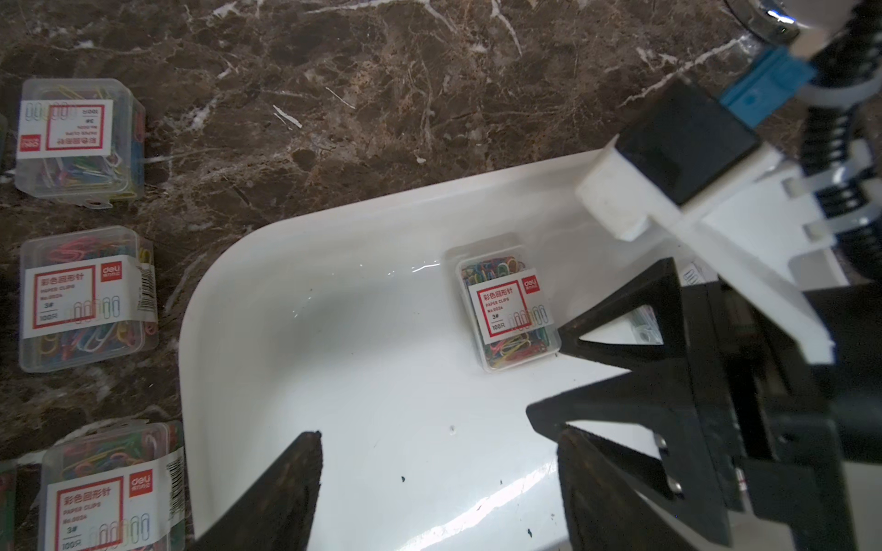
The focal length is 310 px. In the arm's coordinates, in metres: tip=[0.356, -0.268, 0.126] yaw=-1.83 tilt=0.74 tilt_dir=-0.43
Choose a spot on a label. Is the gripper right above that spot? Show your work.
Label: pixel (75, 131)
Going straight down, the gripper lands at: (411, 404)
Error right in the image ≈ -0.204 m
Error up in the image ≈ 0.148 m
Image right, in the arm's axes = (cos(yaw), sin(yaw)) = (cos(-1.83), sin(-1.83)) = (-0.256, -0.967)
Image up, in the arm's axes = (-sin(yaw), cos(yaw)) = (0.967, -0.256)
Move = error right × image right + error up × image up = -0.204 × (-0.256, -0.967) + 0.148 × (0.967, -0.256) = (0.195, 0.159) m
Target = tip + move = (0.356, -0.268) + (0.195, 0.159) = (0.551, -0.109) m
Distance to move = √(0.195² + 0.159²) = 0.252 m
Lined up (within 0.02 m)? 0.252 ≥ 0.02, so no
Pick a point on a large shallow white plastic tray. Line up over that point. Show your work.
Large shallow white plastic tray: pixel (326, 334)
Going straight down, the gripper lands at: (411, 404)
Error right in the image ≈ -0.055 m
Error up in the image ≈ 0.041 m
Image right, in the arm's axes = (cos(yaw), sin(yaw)) = (cos(-1.83), sin(-1.83)) = (-0.256, -0.967)
Image up, in the arm's axes = (-sin(yaw), cos(yaw)) = (0.967, -0.256)
Move = error right × image right + error up × image up = -0.055 × (-0.256, -0.967) + 0.041 × (0.967, -0.256) = (0.054, 0.043) m
Target = tip + move = (0.356, -0.268) + (0.054, 0.043) = (0.410, -0.225) m
Distance to move = √(0.054² + 0.043²) = 0.069 m
Lined up before the move (within 0.02 m)? 0.069 ≥ 0.02, so no
